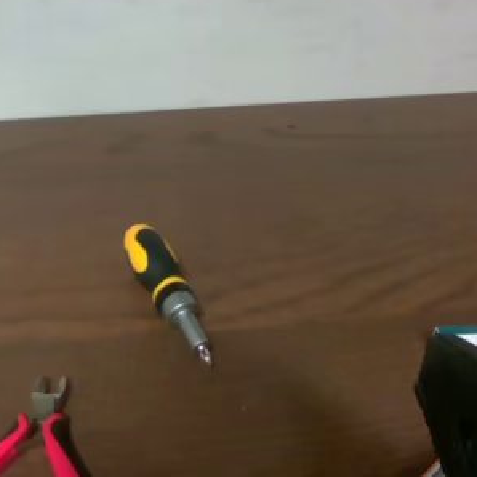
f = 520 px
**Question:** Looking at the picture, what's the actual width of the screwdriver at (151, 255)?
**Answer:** 25mm

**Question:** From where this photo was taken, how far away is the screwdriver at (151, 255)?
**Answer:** 351mm

